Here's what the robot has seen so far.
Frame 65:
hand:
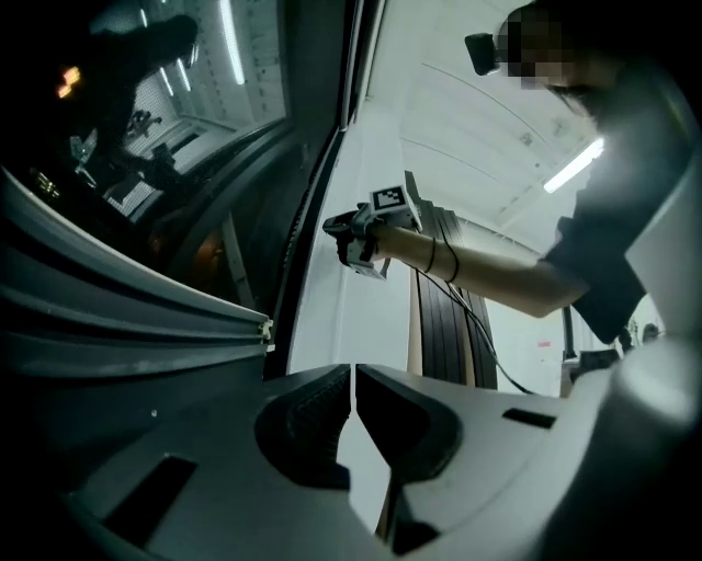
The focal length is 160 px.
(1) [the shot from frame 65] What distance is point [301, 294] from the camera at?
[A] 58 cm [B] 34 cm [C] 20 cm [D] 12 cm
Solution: B
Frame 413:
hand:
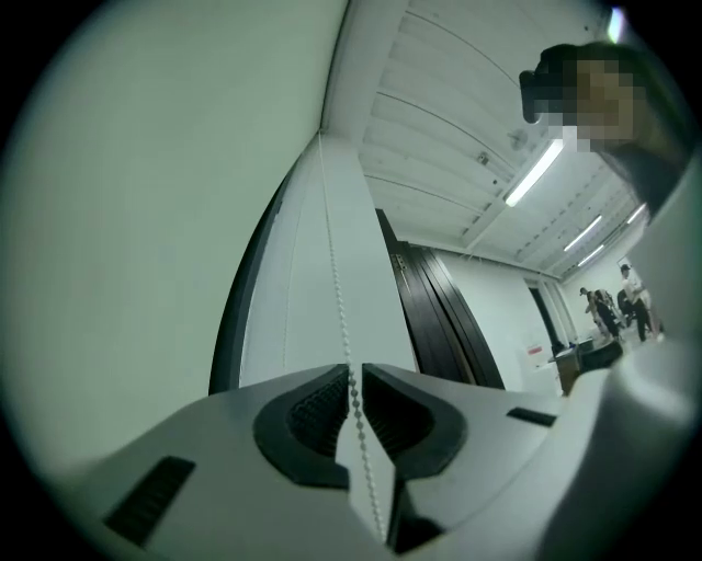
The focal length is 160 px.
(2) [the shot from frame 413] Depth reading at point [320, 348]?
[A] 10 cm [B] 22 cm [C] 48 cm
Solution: B
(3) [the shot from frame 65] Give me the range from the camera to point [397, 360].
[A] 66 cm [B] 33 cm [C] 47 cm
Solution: B
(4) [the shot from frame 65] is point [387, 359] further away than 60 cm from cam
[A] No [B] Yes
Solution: A
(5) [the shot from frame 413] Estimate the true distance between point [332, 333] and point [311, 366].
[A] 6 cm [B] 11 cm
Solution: A
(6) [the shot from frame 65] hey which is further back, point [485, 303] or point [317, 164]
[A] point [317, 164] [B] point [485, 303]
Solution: B
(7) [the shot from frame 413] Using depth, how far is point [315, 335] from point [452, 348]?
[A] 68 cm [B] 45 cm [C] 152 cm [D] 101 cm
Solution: B
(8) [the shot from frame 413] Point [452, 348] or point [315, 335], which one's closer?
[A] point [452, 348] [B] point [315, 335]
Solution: B
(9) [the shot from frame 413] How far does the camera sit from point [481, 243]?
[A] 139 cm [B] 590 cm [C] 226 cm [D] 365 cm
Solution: C
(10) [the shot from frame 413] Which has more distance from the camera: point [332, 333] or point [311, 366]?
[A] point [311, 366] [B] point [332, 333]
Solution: B
